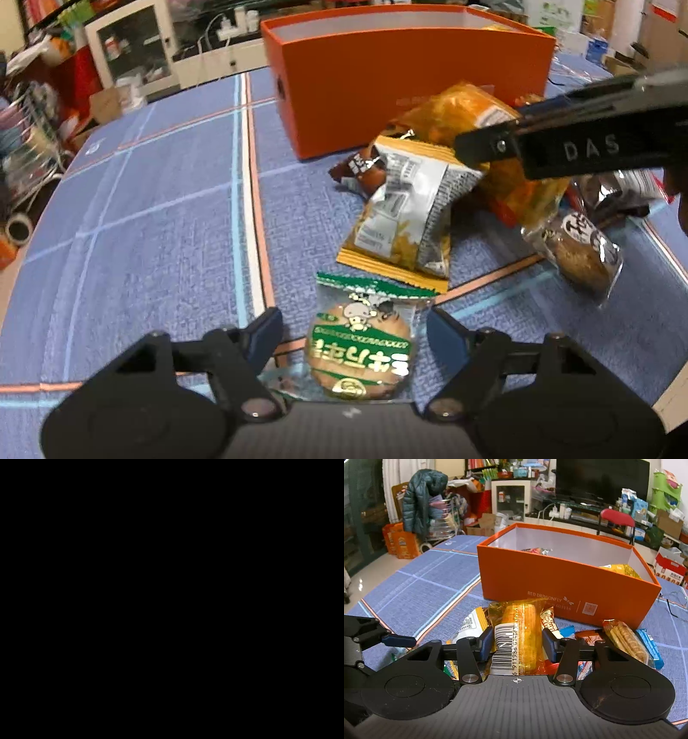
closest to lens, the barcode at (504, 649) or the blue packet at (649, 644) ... The barcode.
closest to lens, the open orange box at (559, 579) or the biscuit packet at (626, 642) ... The biscuit packet.
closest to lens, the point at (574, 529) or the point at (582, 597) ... The point at (582, 597).
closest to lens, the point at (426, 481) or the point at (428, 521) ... The point at (426, 481).
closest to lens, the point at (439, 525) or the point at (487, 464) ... The point at (439, 525).
